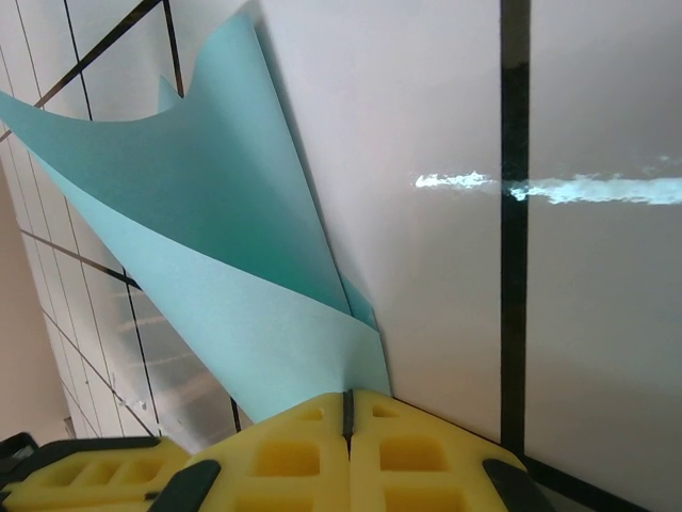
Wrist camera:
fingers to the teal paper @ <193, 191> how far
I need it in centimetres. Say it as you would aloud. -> Six centimetres.
